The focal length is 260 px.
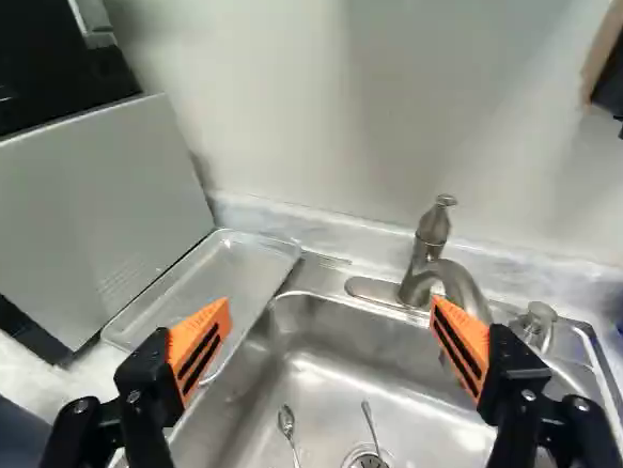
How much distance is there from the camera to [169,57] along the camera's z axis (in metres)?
0.505

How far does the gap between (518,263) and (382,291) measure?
25.2 centimetres

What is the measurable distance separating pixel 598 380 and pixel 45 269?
2.673 ft

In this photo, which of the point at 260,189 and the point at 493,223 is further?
the point at 260,189

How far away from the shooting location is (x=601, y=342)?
383mm

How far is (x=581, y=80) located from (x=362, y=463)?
696 millimetres

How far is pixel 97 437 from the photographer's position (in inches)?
4.05

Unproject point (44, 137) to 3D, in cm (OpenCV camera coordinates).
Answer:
(-32.9, -11.9, 33.3)

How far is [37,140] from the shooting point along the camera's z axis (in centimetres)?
32.8

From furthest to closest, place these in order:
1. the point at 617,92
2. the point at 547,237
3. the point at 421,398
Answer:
the point at 421,398, the point at 547,237, the point at 617,92

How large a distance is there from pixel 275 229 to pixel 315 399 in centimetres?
39.3

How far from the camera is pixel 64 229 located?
371mm

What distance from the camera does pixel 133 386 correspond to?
0.105 meters

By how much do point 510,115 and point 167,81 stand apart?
61.1 cm

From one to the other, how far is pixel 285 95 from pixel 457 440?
2.372 ft

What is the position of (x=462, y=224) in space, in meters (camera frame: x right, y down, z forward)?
(0.286, -0.016, 0.469)

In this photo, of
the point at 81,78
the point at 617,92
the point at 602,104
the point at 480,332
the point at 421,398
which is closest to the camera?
the point at 480,332

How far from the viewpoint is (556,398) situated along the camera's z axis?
356mm

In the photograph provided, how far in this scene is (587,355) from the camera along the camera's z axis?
37.0 centimetres

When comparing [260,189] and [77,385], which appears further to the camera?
[260,189]

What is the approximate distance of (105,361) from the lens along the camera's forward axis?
16.88 inches

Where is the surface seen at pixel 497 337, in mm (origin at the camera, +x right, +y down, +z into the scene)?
(95, 53, 121)

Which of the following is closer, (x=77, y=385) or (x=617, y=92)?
(x=617, y=92)
